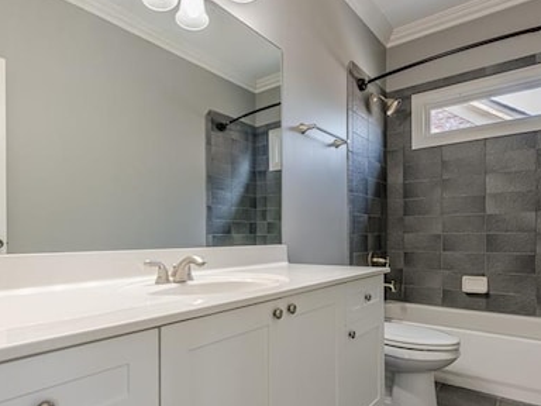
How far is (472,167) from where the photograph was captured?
112 inches

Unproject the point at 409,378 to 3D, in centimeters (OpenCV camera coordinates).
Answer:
(74, 95, 193)

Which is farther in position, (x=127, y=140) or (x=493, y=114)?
(x=493, y=114)

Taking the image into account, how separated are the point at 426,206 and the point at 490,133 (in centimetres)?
66

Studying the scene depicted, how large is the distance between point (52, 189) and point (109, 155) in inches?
9.0

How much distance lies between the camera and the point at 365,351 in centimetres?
148

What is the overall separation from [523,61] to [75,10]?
2.82 meters

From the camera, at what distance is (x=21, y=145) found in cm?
100

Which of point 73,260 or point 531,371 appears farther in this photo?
point 531,371

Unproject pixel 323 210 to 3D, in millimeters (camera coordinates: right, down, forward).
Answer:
(310, 59, 2248)

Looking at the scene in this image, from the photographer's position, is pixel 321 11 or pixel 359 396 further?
pixel 321 11

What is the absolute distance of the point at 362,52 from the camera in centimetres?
288

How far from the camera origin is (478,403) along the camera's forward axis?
204 cm

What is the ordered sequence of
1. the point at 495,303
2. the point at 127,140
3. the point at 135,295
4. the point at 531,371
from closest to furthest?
the point at 135,295 < the point at 127,140 < the point at 531,371 < the point at 495,303

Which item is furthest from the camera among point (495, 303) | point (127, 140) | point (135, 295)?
point (495, 303)

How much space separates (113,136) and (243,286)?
27.2 inches

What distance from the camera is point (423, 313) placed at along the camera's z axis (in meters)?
2.84

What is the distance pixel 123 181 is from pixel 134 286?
394 mm

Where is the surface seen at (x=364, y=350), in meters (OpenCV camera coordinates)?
(0.38, 0.61, 1.47)

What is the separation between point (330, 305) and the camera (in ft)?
4.11

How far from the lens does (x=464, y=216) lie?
9.33 feet

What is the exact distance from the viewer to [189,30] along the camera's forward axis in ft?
5.10

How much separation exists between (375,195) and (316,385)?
2060 millimetres
